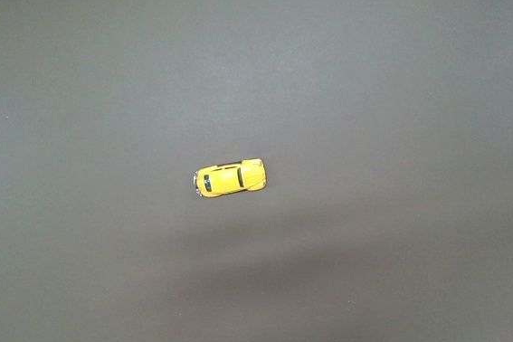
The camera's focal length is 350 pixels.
### How long is the car, as best you can tell?
a) 10.8 cm
b) 19.5 cm
a

### Tell me if the car would slide into a 2.5 cm opening without touching the sides.
a) No
b) Yes
a

### Compute the depth of the car in camera coordinates.
a) 51.9 cm
b) 12.8 cm
c) 25.8 cm
d) 104.6 cm
a

